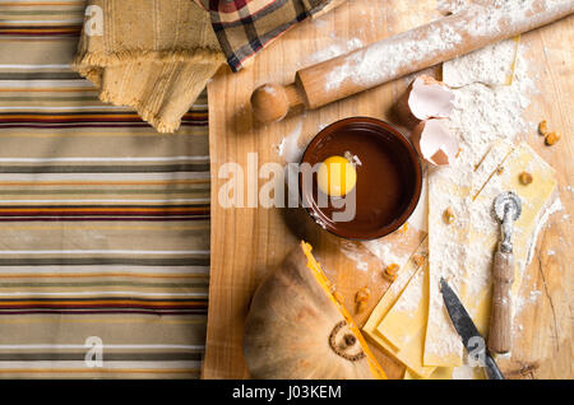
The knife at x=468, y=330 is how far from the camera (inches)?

27.8 inches

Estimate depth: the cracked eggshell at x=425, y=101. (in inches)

27.9 inches

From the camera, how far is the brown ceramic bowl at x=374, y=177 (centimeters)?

70.8 centimeters

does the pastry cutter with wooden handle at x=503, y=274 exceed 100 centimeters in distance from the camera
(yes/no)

no

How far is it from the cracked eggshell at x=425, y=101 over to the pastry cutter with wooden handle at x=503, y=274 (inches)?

8.0 inches

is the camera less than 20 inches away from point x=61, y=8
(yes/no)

no

